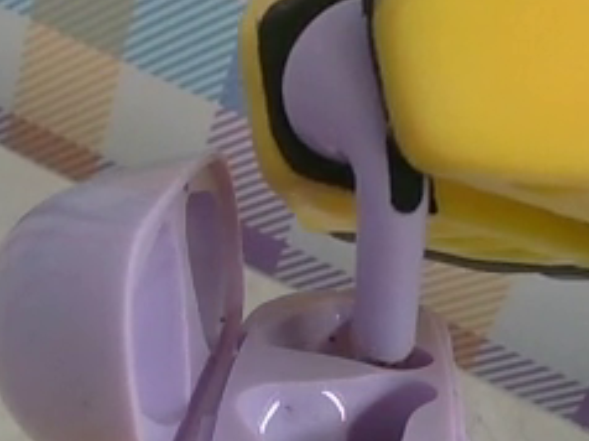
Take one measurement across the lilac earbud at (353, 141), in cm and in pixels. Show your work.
Actual size ≈ 3.0 cm
Edge pixels: (318, 19), (413, 344)
Apparent size = √((413 - 318)² + (344 - 19)²) = 339 px
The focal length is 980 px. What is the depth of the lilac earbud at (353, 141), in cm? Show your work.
Distance = focal length · actual size / apparent size = 980 · 3.0 / 339 = 8.7 cm
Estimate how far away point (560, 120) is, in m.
0.077
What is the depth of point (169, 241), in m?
0.079
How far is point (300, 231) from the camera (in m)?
0.786
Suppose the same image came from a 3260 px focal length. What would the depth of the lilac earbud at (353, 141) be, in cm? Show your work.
Distance = focal length · actual size / apparent size = 3260 · 3.0 / 339 = 28.8 cm
